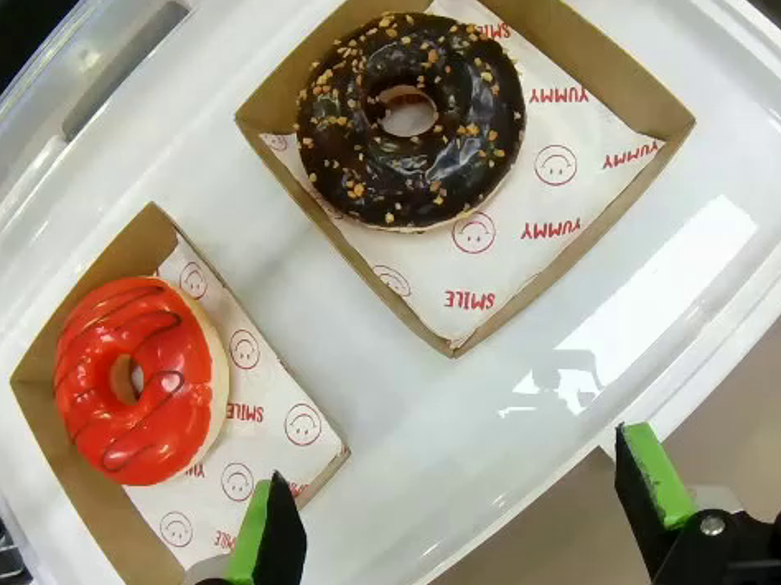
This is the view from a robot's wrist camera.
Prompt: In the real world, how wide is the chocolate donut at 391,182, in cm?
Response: 9.0 cm

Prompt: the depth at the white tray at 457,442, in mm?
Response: 236 mm

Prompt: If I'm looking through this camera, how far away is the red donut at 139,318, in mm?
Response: 241 mm

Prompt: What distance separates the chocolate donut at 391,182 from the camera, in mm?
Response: 223 mm

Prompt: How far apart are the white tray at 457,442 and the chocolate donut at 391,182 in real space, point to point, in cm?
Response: 10.8 cm

